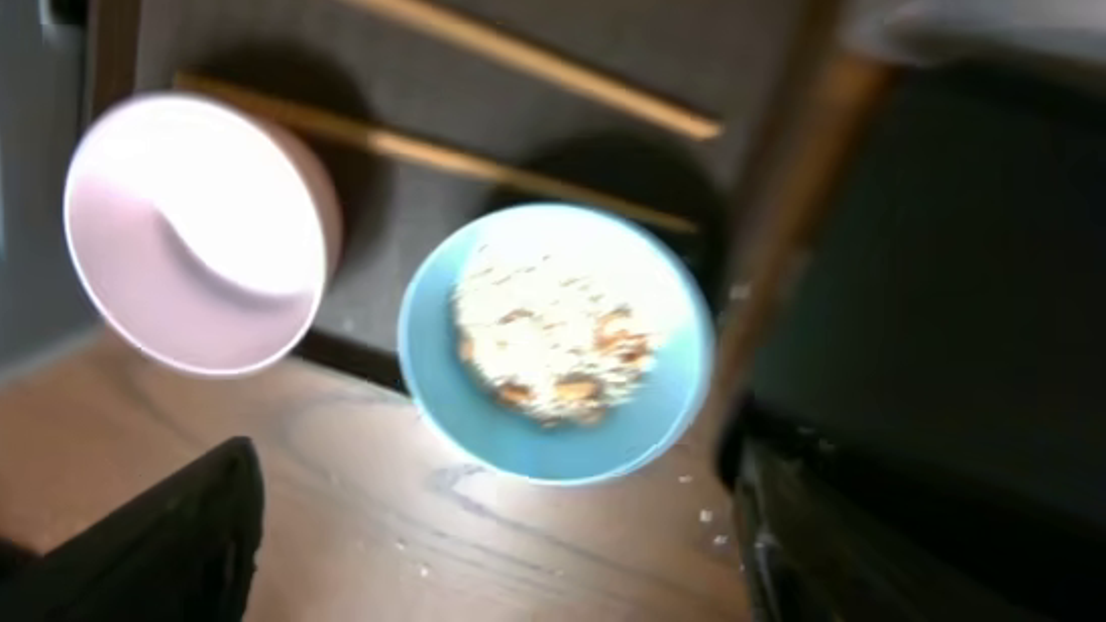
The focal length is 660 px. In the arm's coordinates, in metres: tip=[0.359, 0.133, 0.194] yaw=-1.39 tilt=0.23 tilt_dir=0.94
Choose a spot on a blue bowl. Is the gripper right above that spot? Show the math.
Blue bowl: at (554, 340)
Where the gripper would land: (564, 224)
Error right in the picture ≈ -0.004 m
Error up in the picture ≈ -0.053 m
Picture right, in the arm's axes = (cos(yaw), sin(yaw)) = (cos(-1.39), sin(-1.39)) = (0.180, -0.984)
Picture up, in the arm's axes = (-sin(yaw), cos(yaw)) = (0.984, 0.180)
Move = error right × picture right + error up × picture up = -0.004 × (0.180, -0.984) + (-0.053) × (0.984, 0.180) = (-0.053, -0.006) m
Target = tip + move = (0.359, 0.133) + (-0.053, -0.006) = (0.306, 0.127) m
Length of the move = √((-0.053)² + (-0.006)²) = 0.053 m
Lined up (within 0.02 m)? 0.053 ≥ 0.02, so no
